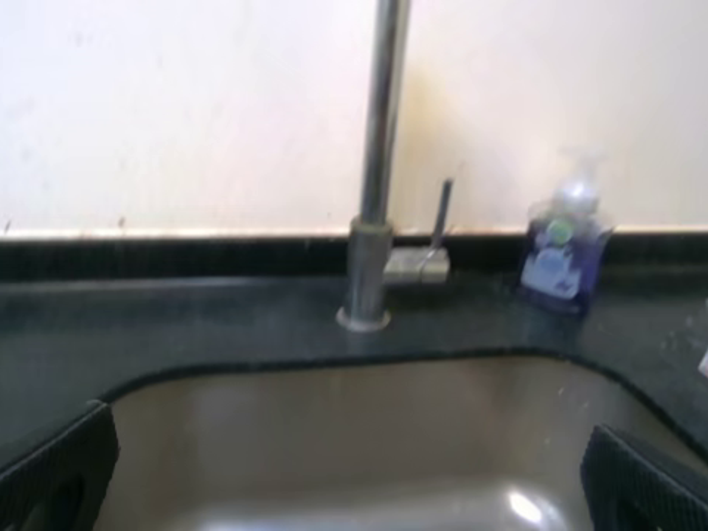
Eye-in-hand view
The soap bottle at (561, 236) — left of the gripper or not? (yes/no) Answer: No.
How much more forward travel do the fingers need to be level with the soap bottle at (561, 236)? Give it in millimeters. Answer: Looks like 344mm.
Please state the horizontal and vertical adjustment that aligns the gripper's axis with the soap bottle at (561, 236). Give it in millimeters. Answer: You'd move 191mm right and 109mm down.
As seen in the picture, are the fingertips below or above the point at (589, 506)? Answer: The fingertips appear above the point at (589, 506) in the picture.
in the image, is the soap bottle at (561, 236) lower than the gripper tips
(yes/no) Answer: No.
